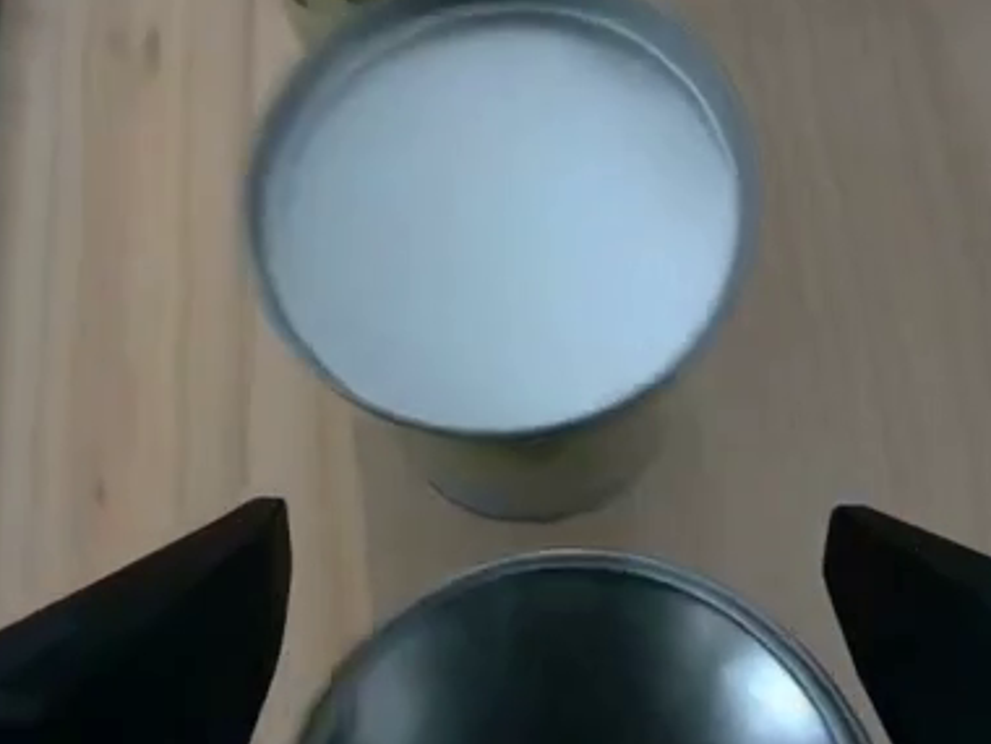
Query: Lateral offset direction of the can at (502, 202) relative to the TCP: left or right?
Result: left
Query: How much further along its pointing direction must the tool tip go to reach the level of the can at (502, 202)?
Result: approx. 19 mm
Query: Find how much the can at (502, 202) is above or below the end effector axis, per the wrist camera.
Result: up: 42 mm
